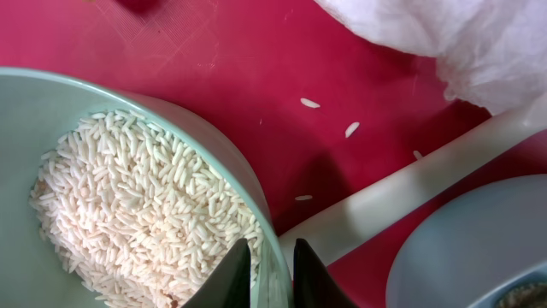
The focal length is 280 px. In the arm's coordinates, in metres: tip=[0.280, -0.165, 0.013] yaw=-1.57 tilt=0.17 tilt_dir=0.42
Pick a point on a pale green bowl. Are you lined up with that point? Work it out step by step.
Pale green bowl: at (46, 99)
Spot straight below the gripper: (273, 231)
Error right in the picture ≈ -0.068 m
Error up in the picture ≈ 0.051 m
Picture right, in the arm's axes = (cos(yaw), sin(yaw)) = (cos(-1.57), sin(-1.57)) = (0.001, -1.000)
Picture up, in the arm's axes = (-sin(yaw), cos(yaw)) = (1.000, 0.001)
Move = error right × picture right + error up × picture up = -0.068 × (0.001, -1.000) + 0.051 × (1.000, 0.001) = (0.051, 0.068) m
Target = tip + move = (0.280, -0.165) + (0.051, 0.068) = (0.331, -0.097) m
Length of the move = √(0.051² + 0.068²) = 0.085 m
Lined up (within 0.02 m)? 0.085 ≥ 0.02, so no
